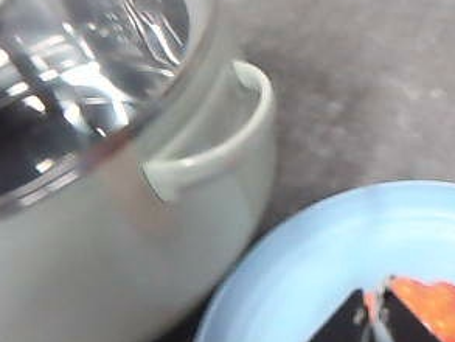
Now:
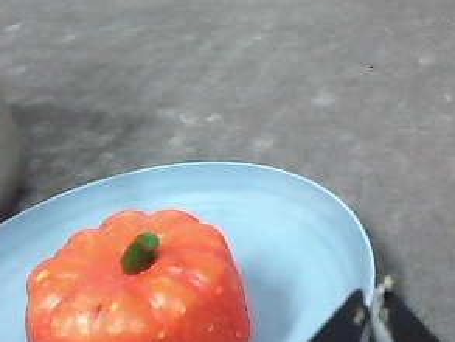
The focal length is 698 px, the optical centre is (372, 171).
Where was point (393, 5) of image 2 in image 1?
out of view
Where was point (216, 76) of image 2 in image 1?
[434, 32]
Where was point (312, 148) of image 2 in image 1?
out of view
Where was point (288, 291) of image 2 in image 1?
out of view
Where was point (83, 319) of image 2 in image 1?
out of view
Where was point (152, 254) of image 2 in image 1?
out of view
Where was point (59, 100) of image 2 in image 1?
[283, 46]
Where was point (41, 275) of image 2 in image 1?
out of view
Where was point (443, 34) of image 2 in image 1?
out of view
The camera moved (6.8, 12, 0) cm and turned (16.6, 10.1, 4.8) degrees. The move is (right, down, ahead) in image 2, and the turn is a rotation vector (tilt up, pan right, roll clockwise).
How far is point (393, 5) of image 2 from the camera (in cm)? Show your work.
Same point in image 1: out of view, so can't triangulate
Estimated depth ≈ 61.4 cm
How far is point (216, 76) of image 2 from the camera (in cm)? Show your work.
Same point in image 1: (434, 32)
Lens distortion: small
Without the rotation = (434, 32) rotated by (-16.6, -10.1, -4.8) degrees = (307, 237)
Parallax in y = 237 − 76 = 161 px
Pixels from centre = 237 − 171 = 66 px
Depth = (focal length × move down − pixels from centre × move ahead) ÷ parallax = (698 × 12 − 66 × 0) ÷ 161 = (8376 − 0) ÷ 161 = 8376 ÷ 161 = 52.0 cm
